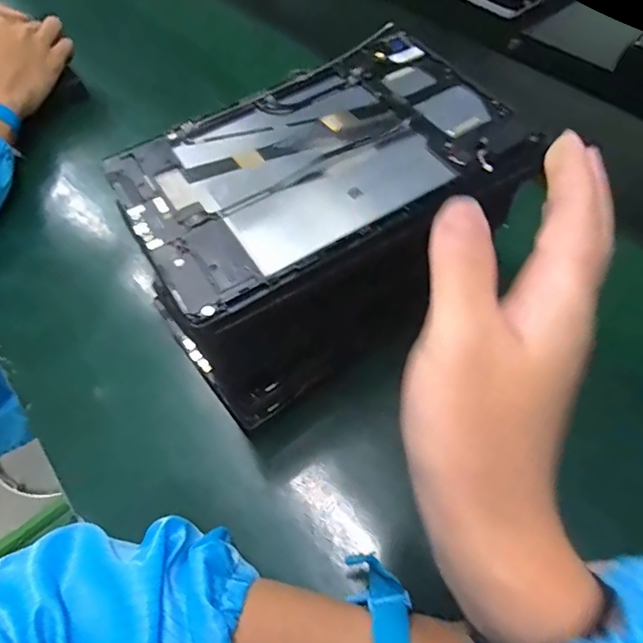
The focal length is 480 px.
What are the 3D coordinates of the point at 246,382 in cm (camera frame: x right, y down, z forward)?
(-5.0, 4.1, 31.7)

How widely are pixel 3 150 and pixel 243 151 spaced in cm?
38.1

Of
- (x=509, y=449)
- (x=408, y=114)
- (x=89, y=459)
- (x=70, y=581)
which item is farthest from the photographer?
(x=89, y=459)

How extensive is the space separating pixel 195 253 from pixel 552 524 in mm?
201

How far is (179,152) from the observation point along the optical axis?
30.5 centimetres

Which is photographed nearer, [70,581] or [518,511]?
[518,511]

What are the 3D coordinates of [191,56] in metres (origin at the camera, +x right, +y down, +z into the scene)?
(-0.243, -0.495, 0.892)

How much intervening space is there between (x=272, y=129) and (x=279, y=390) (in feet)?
0.574

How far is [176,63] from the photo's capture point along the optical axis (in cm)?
87.7

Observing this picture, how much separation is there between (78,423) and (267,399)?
169mm

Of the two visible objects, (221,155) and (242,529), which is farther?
(242,529)

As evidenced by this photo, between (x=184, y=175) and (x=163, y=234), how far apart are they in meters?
0.049

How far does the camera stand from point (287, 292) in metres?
0.255

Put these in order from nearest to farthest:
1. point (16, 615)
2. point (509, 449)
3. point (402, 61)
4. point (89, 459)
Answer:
point (509, 449) → point (16, 615) → point (402, 61) → point (89, 459)

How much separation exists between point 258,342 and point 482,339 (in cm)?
16.6

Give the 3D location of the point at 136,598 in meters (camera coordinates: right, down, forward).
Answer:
(-0.091, 0.136, 0.234)

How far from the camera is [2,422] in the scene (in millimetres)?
823

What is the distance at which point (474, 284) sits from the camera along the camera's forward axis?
0.481 ft

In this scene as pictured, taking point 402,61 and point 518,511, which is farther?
point 402,61

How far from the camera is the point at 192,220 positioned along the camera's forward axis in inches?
10.56

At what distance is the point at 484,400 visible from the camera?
0.134 meters

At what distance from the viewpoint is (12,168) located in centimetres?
53.6

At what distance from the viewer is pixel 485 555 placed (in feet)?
0.433
